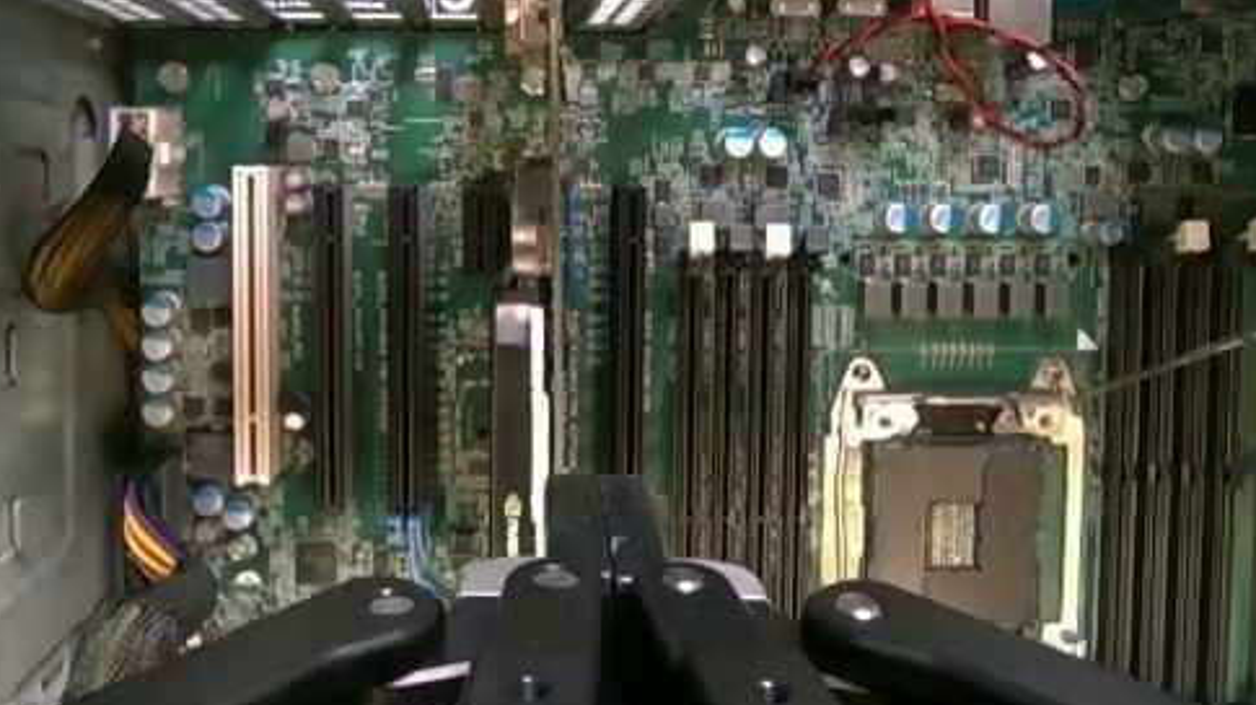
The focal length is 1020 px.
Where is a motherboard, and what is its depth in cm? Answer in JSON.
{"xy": [728, 263], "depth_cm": 27.8}
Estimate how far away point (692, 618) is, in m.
0.10
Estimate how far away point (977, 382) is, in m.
0.29
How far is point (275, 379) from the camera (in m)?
0.28
